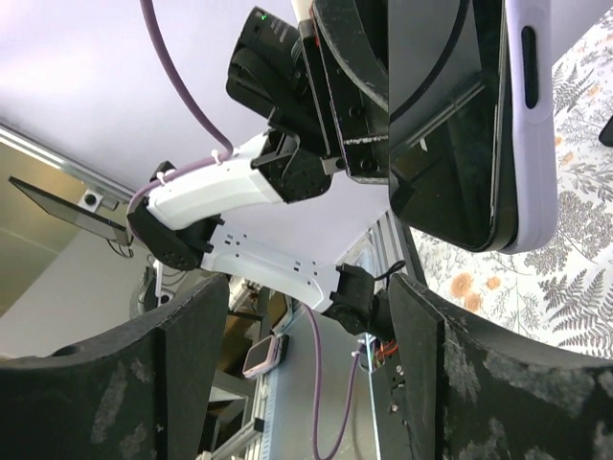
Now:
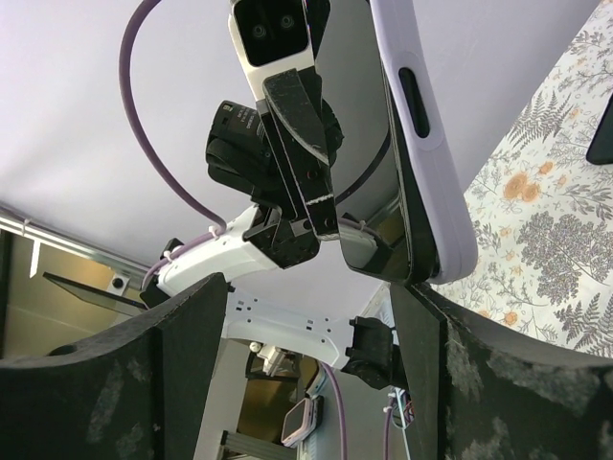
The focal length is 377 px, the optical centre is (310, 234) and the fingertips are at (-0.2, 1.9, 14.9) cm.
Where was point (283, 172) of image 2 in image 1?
[321, 105]
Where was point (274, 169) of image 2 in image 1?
[302, 93]
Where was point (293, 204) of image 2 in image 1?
[326, 140]
